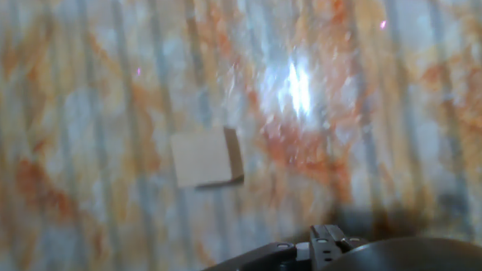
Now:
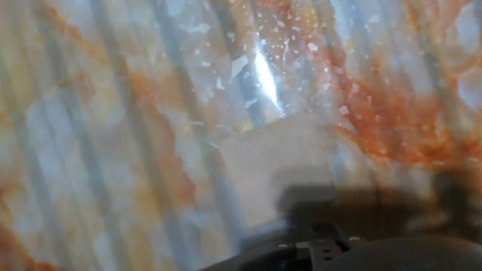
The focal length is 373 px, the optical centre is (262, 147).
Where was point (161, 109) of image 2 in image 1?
[148, 110]
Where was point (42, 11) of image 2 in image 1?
[86, 36]
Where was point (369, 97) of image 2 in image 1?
[279, 125]
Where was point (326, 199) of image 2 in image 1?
[226, 180]
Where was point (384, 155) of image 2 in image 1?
[282, 163]
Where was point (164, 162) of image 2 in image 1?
[145, 144]
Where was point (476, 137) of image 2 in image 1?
[342, 162]
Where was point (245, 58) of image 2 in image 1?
[205, 87]
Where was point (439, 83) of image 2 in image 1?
[324, 125]
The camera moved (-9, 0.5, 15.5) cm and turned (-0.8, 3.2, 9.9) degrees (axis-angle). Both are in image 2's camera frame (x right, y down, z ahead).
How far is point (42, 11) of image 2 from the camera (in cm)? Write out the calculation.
Same point in image 1: (86, 36)
Lens distortion: small
With the camera's turn undone = (86, 36) rotated by (0.8, -3.2, -9.9) degrees = (41, 62)
Disparity in y = 62 - 11 = 51 px
Pixels from centre = 62 - 147 = -85 px
Depth = (focal length * move down - pixels from centre * move ahead) / disparity = (373 * 0.5 - (-85) * 15.5) / 51 = (186.5 - (-1317.5)) / 51 = 1504 / 51 = 29.5 cm
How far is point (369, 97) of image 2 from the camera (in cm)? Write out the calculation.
Same point in image 1: (279, 125)
Lens distortion: small
With the camera's turn undone = (279, 125) rotated by (0.8, -3.2, -9.9) degrees = (254, 119)
Disparity in x = 254 - 369 = -115 px
Pixels from centre = 254 - 262 = -8 px
Depth = (focal length * move right - pixels from centre * move ahead) / disparity = (373 * (-9) - (-8) * 15.5) / (-115) = (-3357 - (-124)) / (-115) = -3233 / (-115) = 28.1 cm
